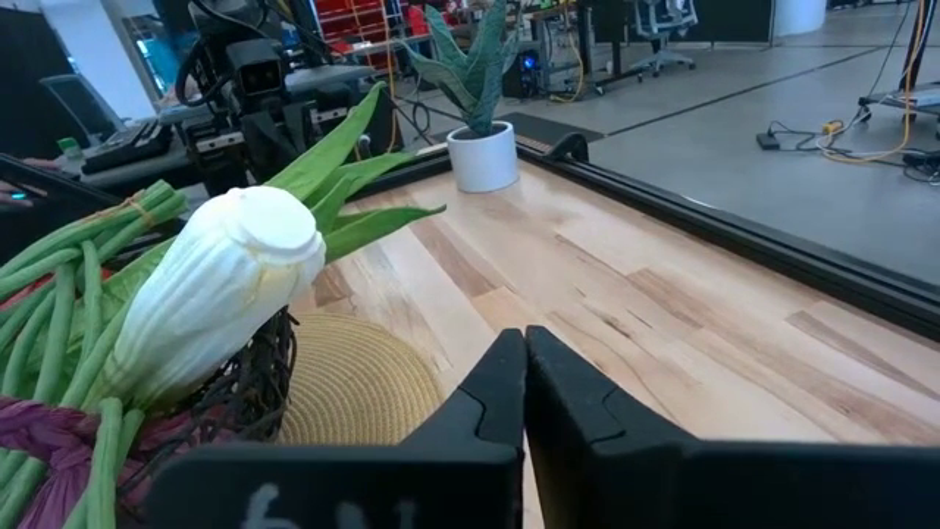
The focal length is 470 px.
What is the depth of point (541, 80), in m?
5.32
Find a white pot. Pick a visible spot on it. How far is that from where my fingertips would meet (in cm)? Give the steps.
Where the fingertips would meet: at (521, 345), depth ≈ 10.9 cm
White pot: at (485, 163), depth ≈ 66.3 cm
Ahead = object depth - fingertip depth = 66.3 - 10.9 = 55.4 cm
Right of the fingertips ≈ 0.3 cm
Down from the fingertips ≈ -16.1 cm
Straight-line distance = sqrt(ahead^2 + right^2 + down^2) = sqrt(55.4^2 + 0.3^2 + (-16.1)^2) = 57.7 cm
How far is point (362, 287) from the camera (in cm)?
49.8
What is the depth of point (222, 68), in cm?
53.8
